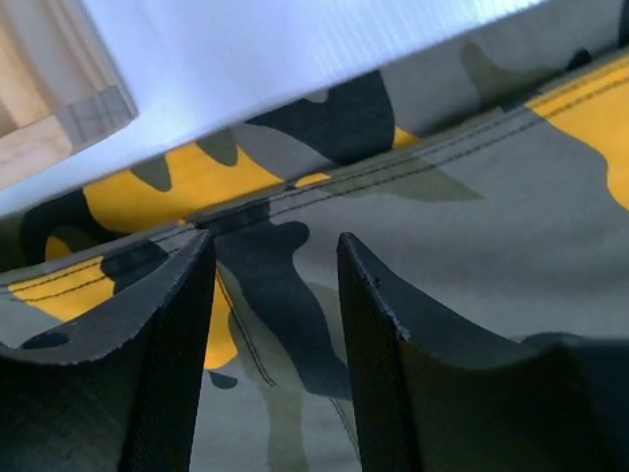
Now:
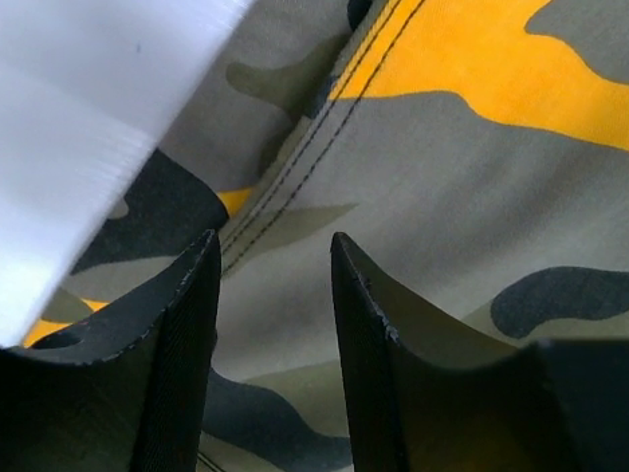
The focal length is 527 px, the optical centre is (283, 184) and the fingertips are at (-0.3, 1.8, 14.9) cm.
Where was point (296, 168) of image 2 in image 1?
[468, 140]
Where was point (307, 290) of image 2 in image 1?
[398, 242]
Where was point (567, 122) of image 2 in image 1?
out of view
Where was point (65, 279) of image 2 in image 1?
[238, 122]
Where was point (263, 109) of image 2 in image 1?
[467, 88]
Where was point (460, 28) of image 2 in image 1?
out of view
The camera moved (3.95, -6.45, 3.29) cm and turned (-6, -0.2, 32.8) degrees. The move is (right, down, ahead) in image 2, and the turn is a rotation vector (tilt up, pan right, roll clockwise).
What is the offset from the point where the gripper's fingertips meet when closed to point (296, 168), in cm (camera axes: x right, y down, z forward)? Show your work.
Same point in image 1: (468, 140)
Lens distortion: small
Corrected for the turn = (468, 140) rotated by (6, 0.2, -32.8) degrees = (404, -10)
Disparity in y = -10 − 168 = -178 px
Pixels from centre = -10 − 184 = -194 px
Depth = (focal length × move down − pixels from centre × move ahead) / disparity = (527 × (-6.45) − (-194) × 3.29) / (-178) = (-3399.15 − (-638.26)) / (-178) = -2760.89 / (-178) = 15.5 cm
Right of the camera = (x − centre x) × depth / focal length = (296 − 283) × 15.5 / 527 = 0.4 cm
Down from the camera = (y − centre y) × depth / focal length = (168 − 184) × 15.5 / 527 = -0.5 cm
From the fingertips = (right, down, depth) − fingertips = (0.4, -0.5, 15.5) − (-0.3, 1.8, 14.9) = (0.7, -2.3, 0.6) cm
Between the fingers? no
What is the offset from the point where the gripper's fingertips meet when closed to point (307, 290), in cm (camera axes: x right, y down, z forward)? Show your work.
Same point in image 1: (398, 242)
Lens distortion: small
Corrected for the turn = (398, 242) rotated by (6, 0.2, -32.8) degrees = (398, 118)
Disparity in y = 118 − 290 = -172 px
Pixels from centre = 118 − 184 = -66 px
Depth = (focal length × move down − pixels from centre × move ahead) / disparity = (527 × (-6.45) − (-66) × 3.29) / (-172) = (-3399.15 − (-217.14)) / (-172) = -3182.01 / (-172) = 18.5 cm
Right of the camera = (x − centre x) × depth / focal length = (307 − 283) × 18.5 / 527 = 0.8 cm
Down from the camera = (y − centre y) × depth / focal length = (290 − 184) × 18.5 / 527 = 3.7 cm
From the fingertips = (right, down, depth) − fingertips = (0.8, 3.7, 18.5) − (-0.3, 1.8, 14.9) = (1.1, 1.9, 3.6) cm
Between the fingers? no
